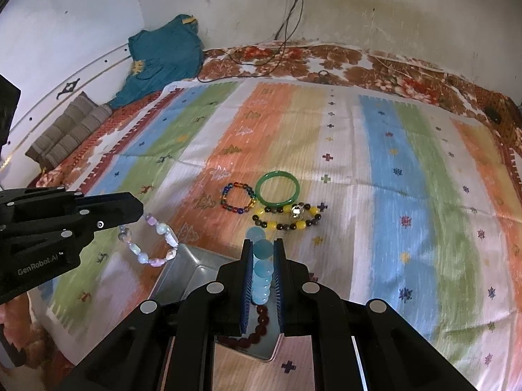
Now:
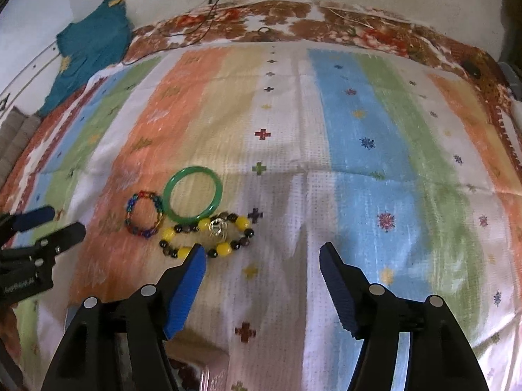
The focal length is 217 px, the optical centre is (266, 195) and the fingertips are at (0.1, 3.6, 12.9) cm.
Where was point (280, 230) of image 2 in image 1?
[338, 218]
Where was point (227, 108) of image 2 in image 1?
[300, 135]
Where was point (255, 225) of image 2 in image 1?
[322, 212]
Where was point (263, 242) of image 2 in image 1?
[327, 223]
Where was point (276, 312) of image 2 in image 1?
[333, 267]
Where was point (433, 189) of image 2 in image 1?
[441, 206]
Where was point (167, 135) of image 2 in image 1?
[254, 147]
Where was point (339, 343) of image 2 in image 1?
[372, 294]
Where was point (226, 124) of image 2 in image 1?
[301, 147]
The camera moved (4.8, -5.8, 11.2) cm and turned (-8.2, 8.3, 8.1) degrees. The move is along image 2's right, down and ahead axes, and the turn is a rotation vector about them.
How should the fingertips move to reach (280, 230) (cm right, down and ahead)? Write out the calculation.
Match in image 1: (338, 218)
Lens distortion: small
Without the rotation = (338, 218) rotated by (8.2, -8.3, -8.1) degrees = (305, 179)
Shift in y = 179 - 230 = -51 px
Pixels from centre = 179 - 195 = -16 px
Depth = (focal length * move down - pixels from centre * move ahead) / shift = (217 * (-5.8) - (-16) * 11.2) / (-51) = (-1258.6 - (-179.2)) / (-51) = -1079.4 / (-51) = 21.2 cm
Right of the camera = (x - centre x) * depth / focal length = (280 - 266) * 21.2 / 217 = 1.4 cm
Down from the camera = (y - centre y) * depth / focal length = (230 - 195) * 21.2 / 217 = 3.4 cm
Offset = (right, down, depth) - fingertips = (1.4, 3.4, 21.2) - (0.1, 3.6, 12.9) = (1.3, -0.2, 8.3) cm
Between the fingers? no
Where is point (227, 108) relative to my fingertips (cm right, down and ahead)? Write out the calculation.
Match in image 1: (300, 135)
Lens distortion: too large to triangulate
Estimated depth ~ 31.2 cm
Right of the camera ~ -6.1 cm
Down from the camera ~ -13.6 cm
Offset = (right, down, depth) - fingertips = (-6.1, -13.6, 31.2) - (0.1, 3.6, 12.9) = (-6.2, -17.2, 18.3) cm
Between the fingers? no
